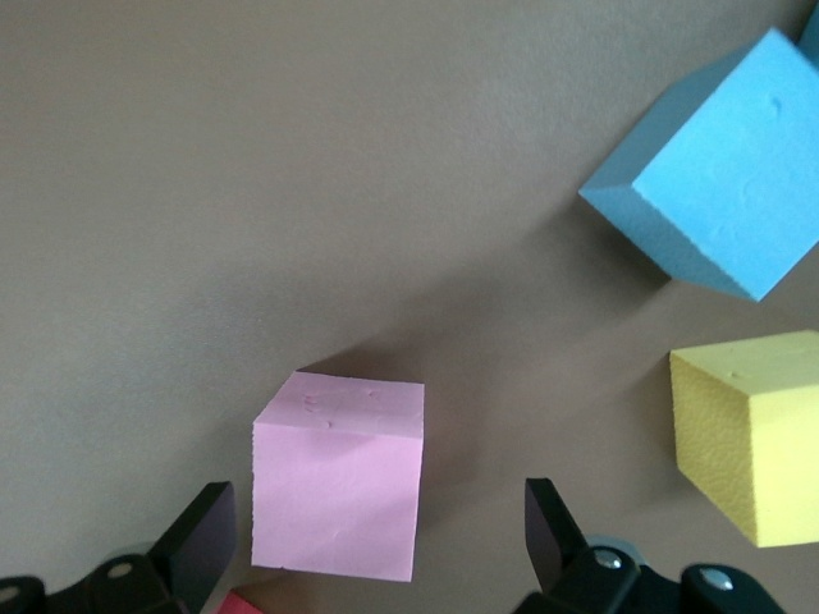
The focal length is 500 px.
<question>If the light blue block near (709, 184) had to be moved to sit on the centre marker, should it go left or right?</question>
<answer>left</answer>
<question>After rotating the picture a whole turn, is the yellow block near (746, 395) on the left or right of the pink block near (337, 440)?</question>
<answer>right</answer>
<question>If the pink block near (337, 440) and the yellow block near (746, 395) are sorted by x with reverse=True, which ends up last, the pink block near (337, 440) or the yellow block near (746, 395)?</question>
<answer>the pink block</answer>
<question>Going from the bottom of the image toward the top, which do you get to later: the light blue block near (709, 184) or the yellow block near (746, 395)?</question>
<answer>the light blue block</answer>
